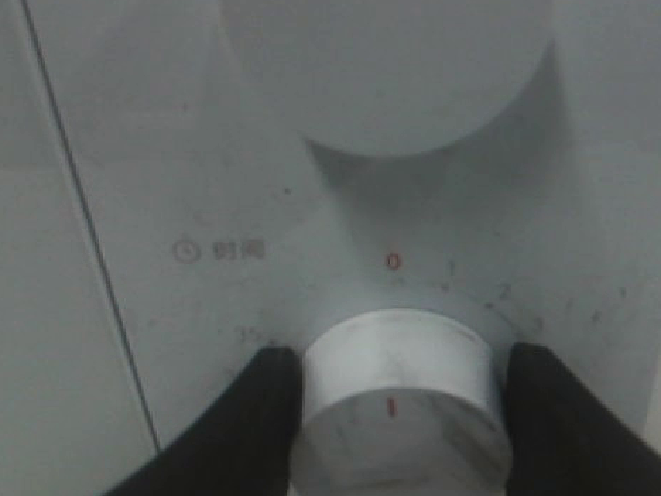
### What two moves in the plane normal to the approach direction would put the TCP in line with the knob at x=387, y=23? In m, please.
Move 0.002 m left and 0.064 m up to align with the knob at x=387, y=23.

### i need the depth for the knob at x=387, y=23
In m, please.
0.076 m.

